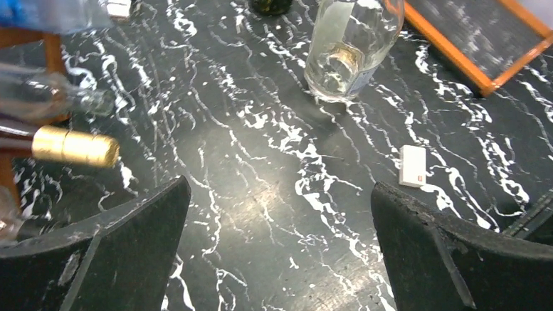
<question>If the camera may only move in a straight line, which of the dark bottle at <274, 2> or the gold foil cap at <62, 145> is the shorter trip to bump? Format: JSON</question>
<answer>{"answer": "the gold foil cap"}</answer>
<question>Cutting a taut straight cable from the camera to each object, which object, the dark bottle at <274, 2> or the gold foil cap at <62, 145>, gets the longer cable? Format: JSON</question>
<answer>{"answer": "the dark bottle"}</answer>
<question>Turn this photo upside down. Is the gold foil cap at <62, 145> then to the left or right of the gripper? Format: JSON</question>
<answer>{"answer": "right"}</answer>
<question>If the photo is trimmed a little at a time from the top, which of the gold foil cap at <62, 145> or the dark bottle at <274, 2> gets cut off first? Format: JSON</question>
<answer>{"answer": "the dark bottle"}</answer>
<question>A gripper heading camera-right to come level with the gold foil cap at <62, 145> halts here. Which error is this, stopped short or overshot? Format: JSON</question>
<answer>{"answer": "overshot"}</answer>
